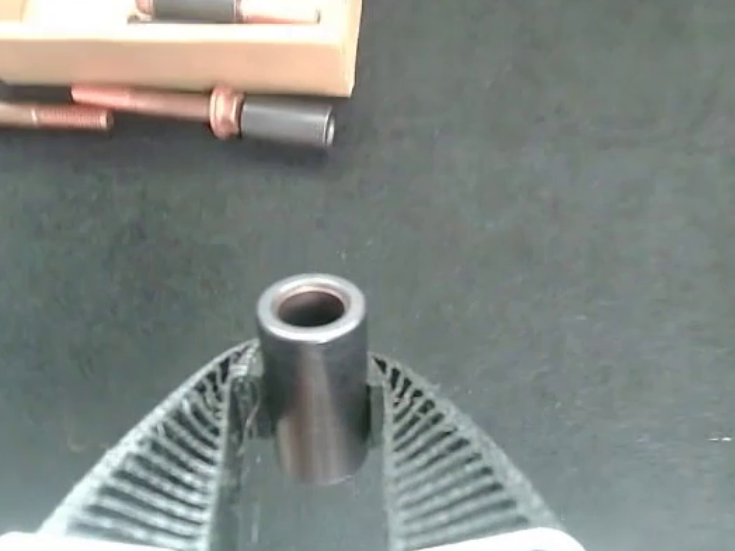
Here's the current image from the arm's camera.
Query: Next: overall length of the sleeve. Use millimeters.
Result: 41mm.
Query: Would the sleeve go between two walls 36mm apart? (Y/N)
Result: Y.
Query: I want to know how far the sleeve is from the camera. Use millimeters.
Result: 109mm.
